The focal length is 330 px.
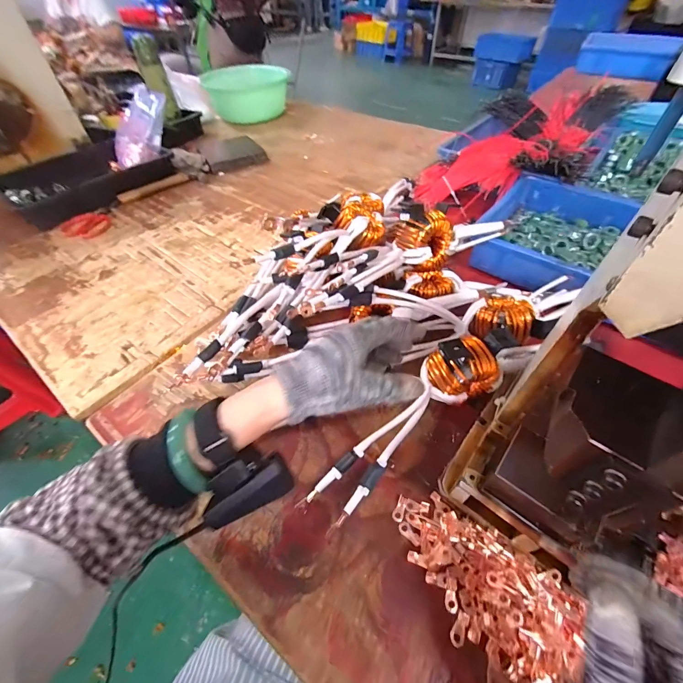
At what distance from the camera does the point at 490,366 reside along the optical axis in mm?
384

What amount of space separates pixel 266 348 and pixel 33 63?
0.960 metres

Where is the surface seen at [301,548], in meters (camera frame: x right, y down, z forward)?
(-0.040, 0.208, 0.327)

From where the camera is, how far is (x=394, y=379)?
10.26 inches

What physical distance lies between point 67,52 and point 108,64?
0.155 metres

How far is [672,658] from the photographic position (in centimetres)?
16.0

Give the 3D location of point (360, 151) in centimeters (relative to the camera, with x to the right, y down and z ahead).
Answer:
(5.7, -58.0, 99.4)

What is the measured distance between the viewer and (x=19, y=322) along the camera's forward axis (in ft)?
1.801

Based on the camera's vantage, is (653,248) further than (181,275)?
No

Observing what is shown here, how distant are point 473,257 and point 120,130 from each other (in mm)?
932

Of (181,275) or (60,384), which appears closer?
(60,384)

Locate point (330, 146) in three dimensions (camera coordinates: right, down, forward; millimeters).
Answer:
(-35, -602, 1006)

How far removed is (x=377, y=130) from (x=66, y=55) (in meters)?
1.567

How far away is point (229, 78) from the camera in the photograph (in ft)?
3.524

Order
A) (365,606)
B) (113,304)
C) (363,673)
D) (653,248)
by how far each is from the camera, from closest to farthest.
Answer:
(653,248), (363,673), (365,606), (113,304)

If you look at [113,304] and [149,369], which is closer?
[149,369]

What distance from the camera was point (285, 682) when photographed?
34.8 cm

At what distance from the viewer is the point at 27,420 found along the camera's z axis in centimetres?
120.4

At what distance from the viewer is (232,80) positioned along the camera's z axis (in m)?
1.078

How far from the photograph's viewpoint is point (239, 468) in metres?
0.240

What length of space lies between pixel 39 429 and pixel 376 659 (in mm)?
1527

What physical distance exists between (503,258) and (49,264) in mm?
863

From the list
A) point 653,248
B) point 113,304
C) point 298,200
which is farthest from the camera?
point 298,200
